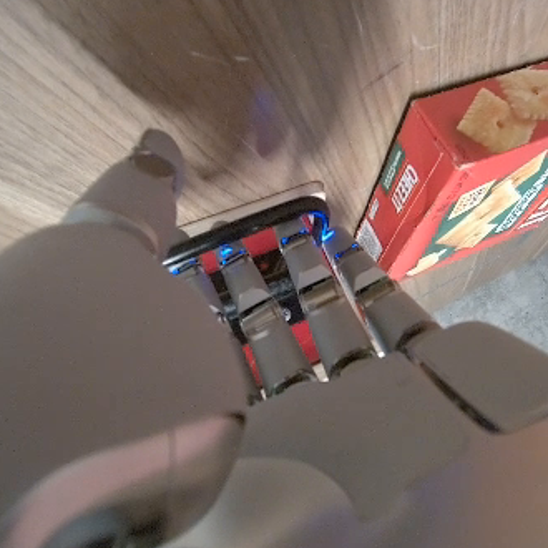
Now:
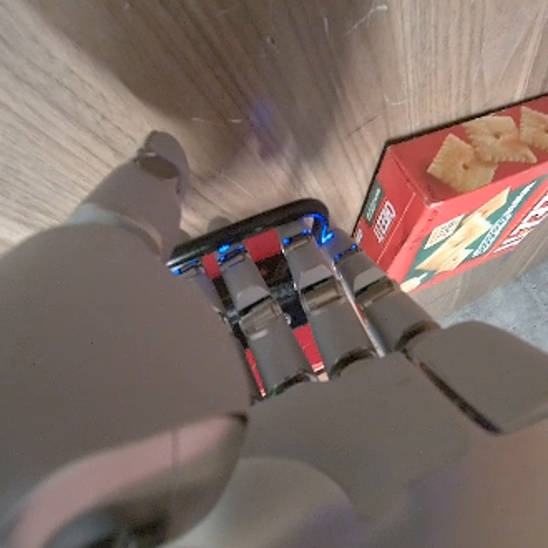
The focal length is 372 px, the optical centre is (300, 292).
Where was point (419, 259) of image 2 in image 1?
[441, 232]
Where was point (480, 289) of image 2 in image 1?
[494, 272]
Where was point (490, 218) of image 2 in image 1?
[521, 187]
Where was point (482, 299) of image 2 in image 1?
[494, 283]
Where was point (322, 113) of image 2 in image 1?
[342, 55]
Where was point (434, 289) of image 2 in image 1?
[448, 270]
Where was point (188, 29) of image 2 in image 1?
out of view
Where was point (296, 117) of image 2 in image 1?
[311, 58]
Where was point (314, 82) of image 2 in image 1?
[334, 13]
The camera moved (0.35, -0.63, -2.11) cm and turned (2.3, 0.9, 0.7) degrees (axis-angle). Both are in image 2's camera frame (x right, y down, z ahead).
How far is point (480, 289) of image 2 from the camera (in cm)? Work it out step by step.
Same point in image 1: (494, 272)
Lens distortion: small
Corrected for the turn = (494, 272) rotated by (-2.3, -0.9, -0.7) degrees = (486, 285)
Parallax in x = 486 - 480 = 6 px, too small to triangulate
Estimated depth ≈ 85.3 cm
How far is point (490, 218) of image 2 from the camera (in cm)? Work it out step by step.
Same point in image 1: (521, 187)
Lens distortion: small, but non-square pixels can throw off triangulation
Estimated depth ≈ 29.0 cm
